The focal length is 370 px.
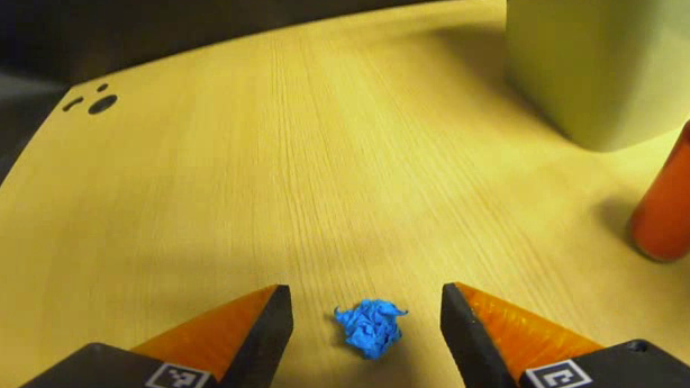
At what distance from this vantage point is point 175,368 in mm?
82

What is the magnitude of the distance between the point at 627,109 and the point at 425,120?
0.186 m

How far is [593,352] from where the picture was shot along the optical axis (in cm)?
7.8

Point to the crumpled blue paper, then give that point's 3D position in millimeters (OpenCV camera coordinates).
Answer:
[369,327], at (12, 84, 185)

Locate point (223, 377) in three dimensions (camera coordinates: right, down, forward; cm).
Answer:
(-3.5, 6.2, 8.8)

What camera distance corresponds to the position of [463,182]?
0.263m

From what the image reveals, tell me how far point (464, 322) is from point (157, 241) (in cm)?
23.6

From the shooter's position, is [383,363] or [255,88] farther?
[255,88]

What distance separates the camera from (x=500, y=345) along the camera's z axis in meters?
0.100

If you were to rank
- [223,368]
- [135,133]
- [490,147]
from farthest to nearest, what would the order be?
[135,133] → [490,147] → [223,368]

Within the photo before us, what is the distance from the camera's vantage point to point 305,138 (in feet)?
1.061

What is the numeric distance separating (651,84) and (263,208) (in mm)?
329

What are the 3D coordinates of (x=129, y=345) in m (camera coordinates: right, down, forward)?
(-0.146, 0.127, 0.196)

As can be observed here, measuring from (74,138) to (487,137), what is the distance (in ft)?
1.658

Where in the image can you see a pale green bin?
(614, 9)

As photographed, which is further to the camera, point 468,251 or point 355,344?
point 468,251

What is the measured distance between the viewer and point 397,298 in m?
0.208

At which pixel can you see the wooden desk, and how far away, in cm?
[268, 167], 30.4 cm

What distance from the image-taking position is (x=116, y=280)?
0.771 feet

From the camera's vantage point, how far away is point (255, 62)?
0.444 m
